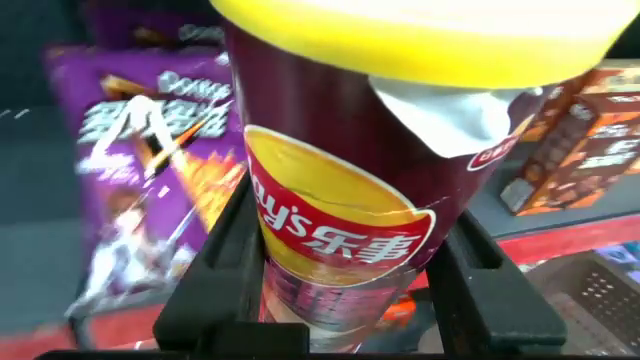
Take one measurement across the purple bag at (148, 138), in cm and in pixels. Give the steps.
True span ≈ 22.6 cm
Opposite edges: (141, 51), (161, 291)
Apparent span = √((161 − 141)² + (291 − 51)²) = 241 px
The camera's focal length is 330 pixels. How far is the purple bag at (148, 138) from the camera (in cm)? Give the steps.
Depth = focal length × true span / apparent span = 330 × 22.6 / 241 = 30.9 cm
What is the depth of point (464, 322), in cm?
7.6
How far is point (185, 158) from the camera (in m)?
0.302
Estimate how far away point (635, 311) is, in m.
0.451
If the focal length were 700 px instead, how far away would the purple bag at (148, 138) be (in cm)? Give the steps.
Depth = focal length × true span / apparent span = 700 × 22.6 / 241 = 65.6 cm
